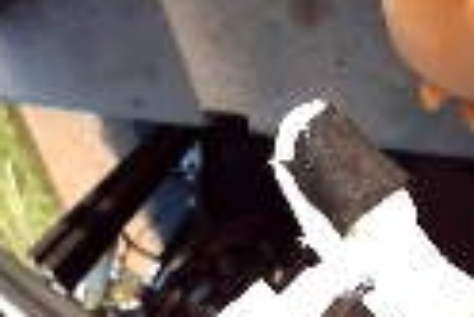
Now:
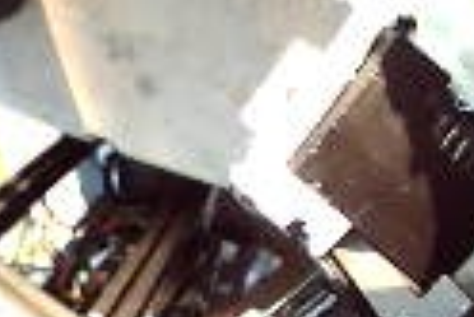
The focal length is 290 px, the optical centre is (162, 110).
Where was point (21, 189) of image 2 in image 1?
[102, 210]
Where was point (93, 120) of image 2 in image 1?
[216, 86]
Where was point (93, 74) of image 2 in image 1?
[218, 9]
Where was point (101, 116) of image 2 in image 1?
[230, 76]
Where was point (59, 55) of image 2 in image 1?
out of view
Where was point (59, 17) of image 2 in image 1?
out of view
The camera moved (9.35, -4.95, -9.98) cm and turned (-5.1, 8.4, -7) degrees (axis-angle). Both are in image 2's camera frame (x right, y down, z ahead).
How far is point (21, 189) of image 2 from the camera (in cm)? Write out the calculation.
Match in image 1: (102, 210)
Lens distortion: too large to triangulate
Depth by eye ~ 41.2 cm
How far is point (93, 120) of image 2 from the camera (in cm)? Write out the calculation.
Match in image 1: (216, 86)
Lens distortion: small
With the camera's turn undone = (216, 86) rotated by (5.1, -8.4, 7) degrees = (177, 65)
Disparity in x = 177 - 93 = 84 px
Pixels from centre = 177 - 162 = 15 px
Depth = (focal length * move right - pixels from centre * move ahead) / disparity = (290 * 9.35 - 15 * (-9.98)) / 84 = (2711.5 - (-149.7)) / 84 = 2861.2 / 84 = 34.1 cm
